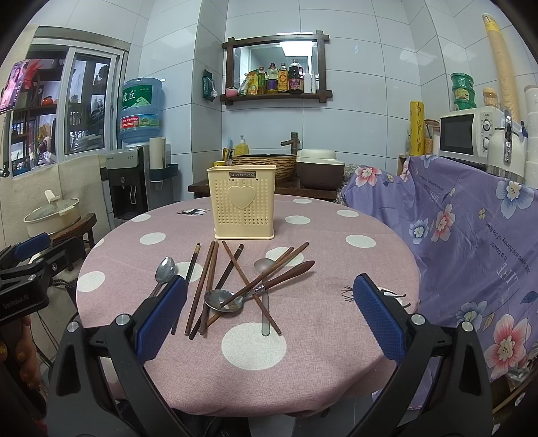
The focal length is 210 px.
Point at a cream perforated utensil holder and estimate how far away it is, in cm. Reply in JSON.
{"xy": [243, 207], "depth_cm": 42.7}
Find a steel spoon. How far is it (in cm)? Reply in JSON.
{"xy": [165, 271], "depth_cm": 29.9}
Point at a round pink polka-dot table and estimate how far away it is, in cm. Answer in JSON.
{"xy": [303, 363], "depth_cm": 17.0}
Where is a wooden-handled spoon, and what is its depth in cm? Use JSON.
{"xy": [256, 291], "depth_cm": 27.1}
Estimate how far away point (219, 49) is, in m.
1.122
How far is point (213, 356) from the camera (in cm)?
17.7
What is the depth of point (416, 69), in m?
0.922
